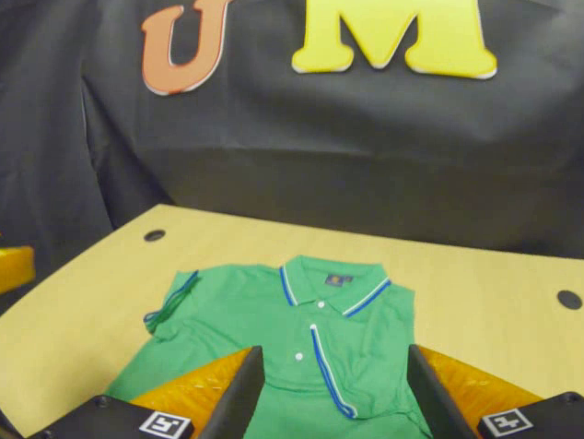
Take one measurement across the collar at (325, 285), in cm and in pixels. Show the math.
True size ≈ 15.8 cm
Endpoints: (281, 281), (381, 292)
Size in the image = √((381 - 281)² + (292 - 281)²) = 101 px
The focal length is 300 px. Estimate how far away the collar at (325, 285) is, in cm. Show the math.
Distance from the camera = focal length × true size / size in the image = 300 × 15.8 / 101 = 46.9 cm
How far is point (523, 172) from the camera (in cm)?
43.7
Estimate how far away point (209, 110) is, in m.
0.55
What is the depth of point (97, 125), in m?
0.62
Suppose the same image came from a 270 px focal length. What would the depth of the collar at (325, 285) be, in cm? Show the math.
Distance from the camera = focal length × true size / size in the image = 270 × 15.8 / 101 = 42.2 cm
